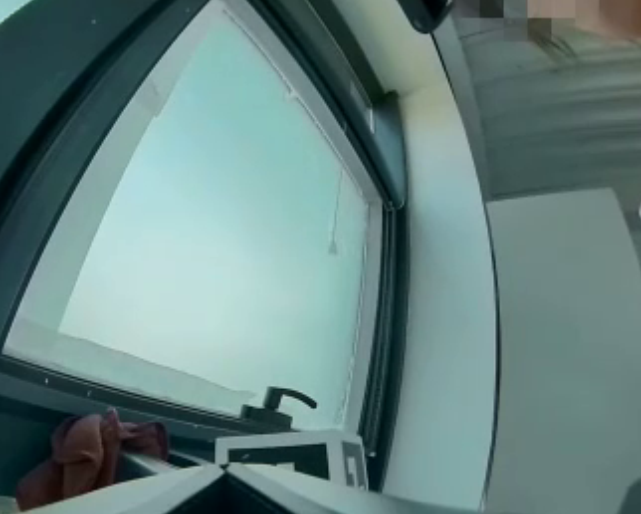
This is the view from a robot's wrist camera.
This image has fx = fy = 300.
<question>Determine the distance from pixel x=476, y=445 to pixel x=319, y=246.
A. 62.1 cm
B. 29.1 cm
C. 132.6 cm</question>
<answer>A</answer>
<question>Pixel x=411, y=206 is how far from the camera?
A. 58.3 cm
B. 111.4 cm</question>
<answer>B</answer>
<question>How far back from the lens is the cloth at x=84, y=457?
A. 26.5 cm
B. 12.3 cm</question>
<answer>B</answer>
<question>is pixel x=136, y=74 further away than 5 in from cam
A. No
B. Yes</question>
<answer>B</answer>
